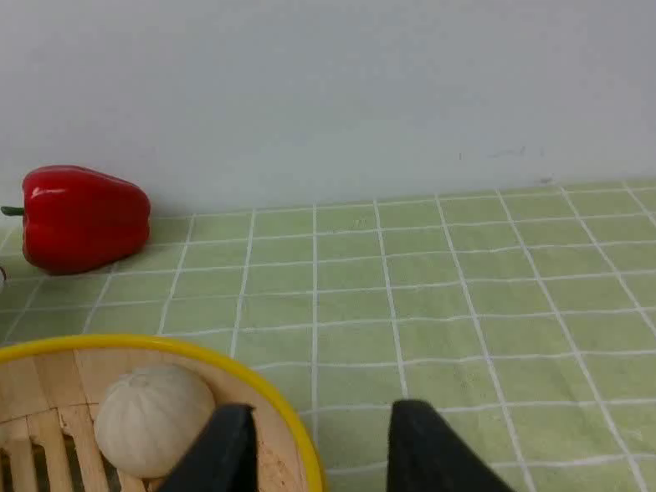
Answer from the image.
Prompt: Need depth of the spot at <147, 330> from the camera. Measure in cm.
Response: 46.3

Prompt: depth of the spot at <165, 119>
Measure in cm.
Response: 56.9

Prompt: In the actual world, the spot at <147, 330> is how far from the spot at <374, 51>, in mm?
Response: 255

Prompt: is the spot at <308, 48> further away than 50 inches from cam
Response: no

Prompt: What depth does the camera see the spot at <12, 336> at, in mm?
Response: 466

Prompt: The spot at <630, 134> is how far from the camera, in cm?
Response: 58.6

